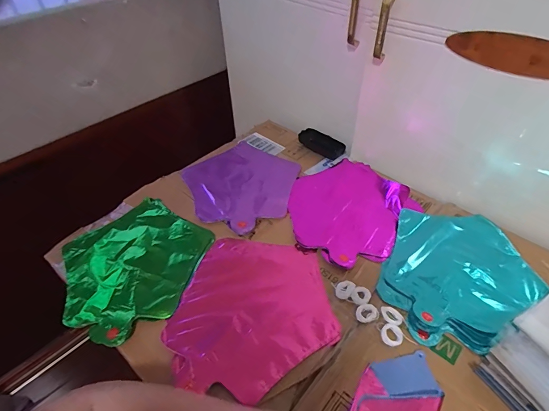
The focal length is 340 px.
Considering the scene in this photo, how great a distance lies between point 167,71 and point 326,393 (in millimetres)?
1156

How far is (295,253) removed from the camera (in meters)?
0.579

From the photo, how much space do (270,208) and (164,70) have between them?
32.91 inches

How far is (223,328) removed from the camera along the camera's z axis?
1.583ft

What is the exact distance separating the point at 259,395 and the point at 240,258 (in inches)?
8.25

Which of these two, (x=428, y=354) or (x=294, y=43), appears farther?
(x=294, y=43)

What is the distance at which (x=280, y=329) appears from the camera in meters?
0.481

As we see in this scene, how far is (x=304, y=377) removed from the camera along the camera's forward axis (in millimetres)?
448

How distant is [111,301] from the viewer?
20.40 inches

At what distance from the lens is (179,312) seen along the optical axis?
0.503 m

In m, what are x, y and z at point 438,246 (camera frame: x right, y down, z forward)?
(0.277, 0.069, 0.579)

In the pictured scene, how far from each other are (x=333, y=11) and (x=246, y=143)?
83.4 cm

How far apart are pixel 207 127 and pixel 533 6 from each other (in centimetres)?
83.7

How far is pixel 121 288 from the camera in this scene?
0.532 meters

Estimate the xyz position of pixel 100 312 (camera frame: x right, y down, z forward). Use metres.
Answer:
(-0.254, 0.156, 0.501)

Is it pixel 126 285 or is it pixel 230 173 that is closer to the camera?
pixel 126 285

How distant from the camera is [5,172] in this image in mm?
785

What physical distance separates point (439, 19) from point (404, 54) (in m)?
0.073

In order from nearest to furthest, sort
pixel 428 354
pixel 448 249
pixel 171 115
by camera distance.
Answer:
pixel 428 354 < pixel 448 249 < pixel 171 115

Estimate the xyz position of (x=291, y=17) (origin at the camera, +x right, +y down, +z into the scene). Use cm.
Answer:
(6.2, -68.0, 124.0)

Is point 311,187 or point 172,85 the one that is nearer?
point 311,187

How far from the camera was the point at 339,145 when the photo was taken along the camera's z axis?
781 mm

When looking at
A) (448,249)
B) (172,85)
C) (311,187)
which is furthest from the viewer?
(172,85)
